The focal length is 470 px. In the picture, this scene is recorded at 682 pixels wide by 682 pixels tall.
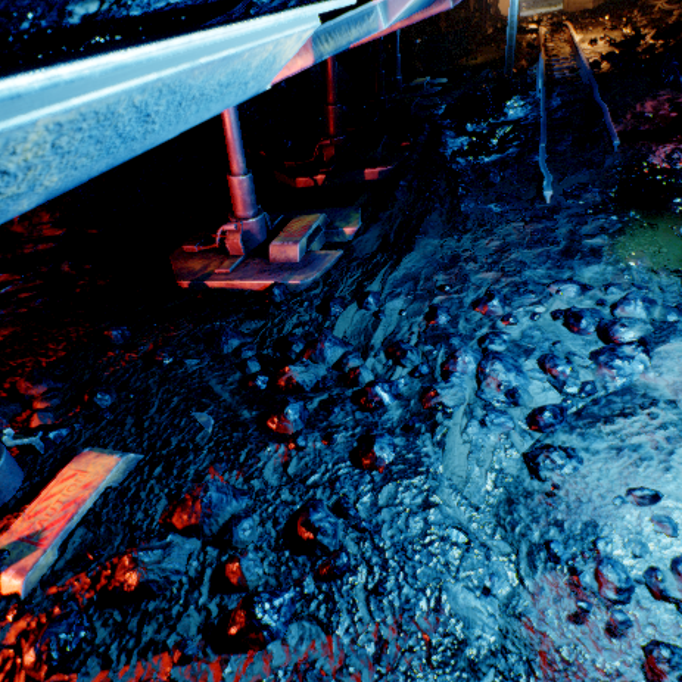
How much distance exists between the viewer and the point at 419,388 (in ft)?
10.4

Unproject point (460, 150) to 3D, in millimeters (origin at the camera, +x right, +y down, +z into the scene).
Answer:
(1852, -2955, 7089)

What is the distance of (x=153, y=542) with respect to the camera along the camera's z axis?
7.64ft

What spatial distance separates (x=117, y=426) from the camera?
3.19 metres

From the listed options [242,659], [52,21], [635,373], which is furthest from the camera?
[635,373]

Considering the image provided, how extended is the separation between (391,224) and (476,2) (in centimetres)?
1968

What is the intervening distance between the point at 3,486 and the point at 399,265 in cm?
339

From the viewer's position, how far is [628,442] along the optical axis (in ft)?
8.35

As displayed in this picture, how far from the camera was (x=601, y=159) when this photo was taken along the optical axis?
5705 millimetres

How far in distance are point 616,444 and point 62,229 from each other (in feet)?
18.3

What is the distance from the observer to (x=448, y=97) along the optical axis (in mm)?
10432

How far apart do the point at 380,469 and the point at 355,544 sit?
434 millimetres

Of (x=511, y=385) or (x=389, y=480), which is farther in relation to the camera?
(x=511, y=385)

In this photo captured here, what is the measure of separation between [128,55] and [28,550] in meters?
2.59

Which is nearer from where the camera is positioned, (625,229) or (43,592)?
(43,592)

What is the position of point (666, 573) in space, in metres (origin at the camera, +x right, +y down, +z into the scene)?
(1.31, 0.93, 1.98)

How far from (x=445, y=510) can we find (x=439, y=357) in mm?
1212

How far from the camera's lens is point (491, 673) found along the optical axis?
1.88 m

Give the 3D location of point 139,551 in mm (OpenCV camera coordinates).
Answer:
(-921, 954, 2235)

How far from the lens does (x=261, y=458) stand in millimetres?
2798

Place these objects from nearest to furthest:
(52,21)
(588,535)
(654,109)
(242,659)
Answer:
1. (52,21)
2. (242,659)
3. (588,535)
4. (654,109)

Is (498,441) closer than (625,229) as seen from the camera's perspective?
Yes

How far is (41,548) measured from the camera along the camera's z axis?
2.40m
